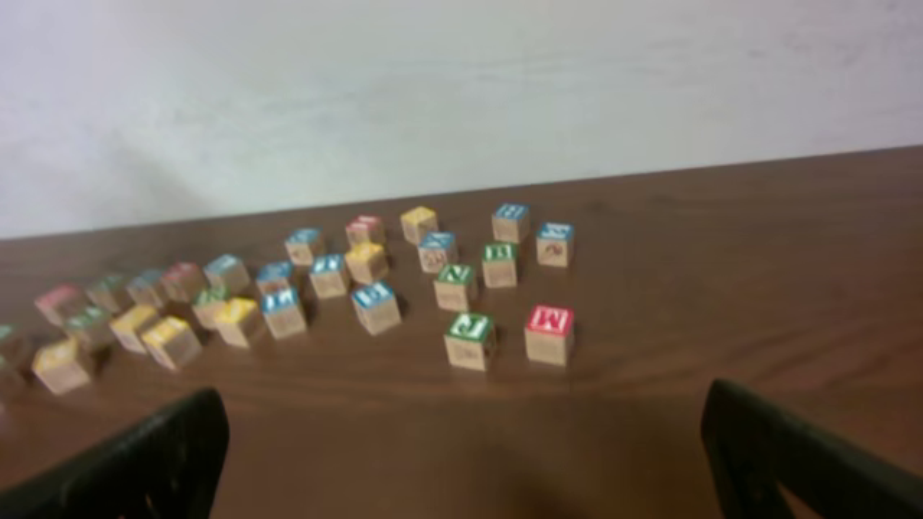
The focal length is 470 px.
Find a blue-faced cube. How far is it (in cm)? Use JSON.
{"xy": [372, 297], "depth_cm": 40.0}
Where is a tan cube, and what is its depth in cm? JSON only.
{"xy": [170, 340], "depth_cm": 40.0}
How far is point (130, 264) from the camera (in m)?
0.602
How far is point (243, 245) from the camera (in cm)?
59.1
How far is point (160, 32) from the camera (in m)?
0.540
